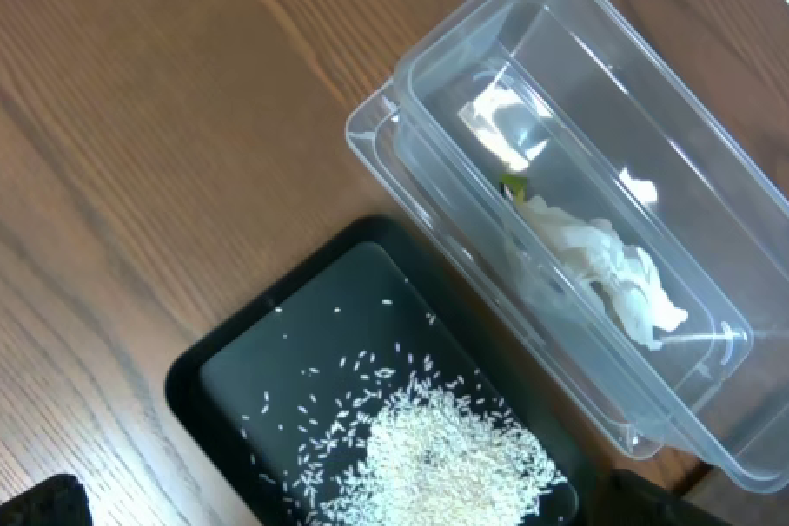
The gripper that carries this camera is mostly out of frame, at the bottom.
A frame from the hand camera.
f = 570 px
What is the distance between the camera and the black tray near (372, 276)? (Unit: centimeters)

about 40 centimetres

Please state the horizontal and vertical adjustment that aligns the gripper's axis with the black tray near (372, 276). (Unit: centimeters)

right 3 centimetres, then down 9 centimetres

